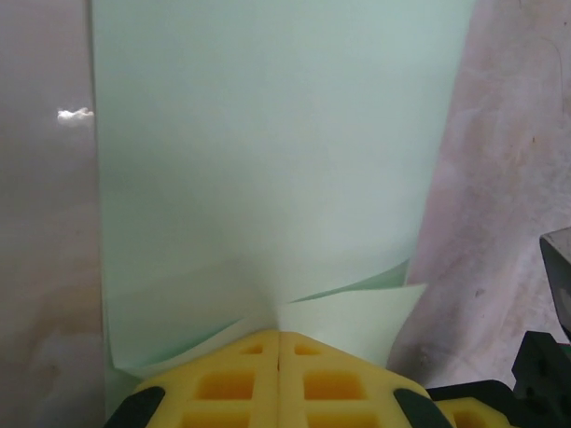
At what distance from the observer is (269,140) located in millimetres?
77

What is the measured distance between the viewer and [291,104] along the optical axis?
0.258ft

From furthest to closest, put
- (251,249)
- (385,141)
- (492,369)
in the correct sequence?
(492,369)
(385,141)
(251,249)

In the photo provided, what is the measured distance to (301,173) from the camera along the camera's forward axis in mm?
86

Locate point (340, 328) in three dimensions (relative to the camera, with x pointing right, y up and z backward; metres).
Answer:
(0.017, -0.036, -0.115)

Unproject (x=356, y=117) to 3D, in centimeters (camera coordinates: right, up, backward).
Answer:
(1.8, 2.4, -9.4)

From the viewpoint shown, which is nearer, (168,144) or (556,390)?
(168,144)

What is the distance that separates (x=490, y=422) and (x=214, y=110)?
0.381 feet

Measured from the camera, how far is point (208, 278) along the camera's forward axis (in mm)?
76

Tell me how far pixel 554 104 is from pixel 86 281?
234 millimetres

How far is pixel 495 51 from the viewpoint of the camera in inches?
5.36

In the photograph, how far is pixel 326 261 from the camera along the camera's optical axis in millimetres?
101

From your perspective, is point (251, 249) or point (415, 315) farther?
point (415, 315)

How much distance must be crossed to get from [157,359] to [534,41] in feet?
0.613

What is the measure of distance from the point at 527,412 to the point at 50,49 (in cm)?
14.6

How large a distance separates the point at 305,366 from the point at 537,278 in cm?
27.9

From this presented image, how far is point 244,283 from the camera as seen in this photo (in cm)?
8.3

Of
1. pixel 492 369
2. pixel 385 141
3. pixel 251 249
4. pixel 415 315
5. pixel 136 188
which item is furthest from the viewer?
pixel 492 369

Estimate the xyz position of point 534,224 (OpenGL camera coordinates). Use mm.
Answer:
(156, -6, -231)

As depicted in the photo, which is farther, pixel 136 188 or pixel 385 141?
pixel 385 141

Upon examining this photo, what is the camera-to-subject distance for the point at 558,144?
22.2cm

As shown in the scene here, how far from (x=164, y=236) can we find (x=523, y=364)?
0.139 m

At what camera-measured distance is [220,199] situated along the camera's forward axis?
0.073 meters
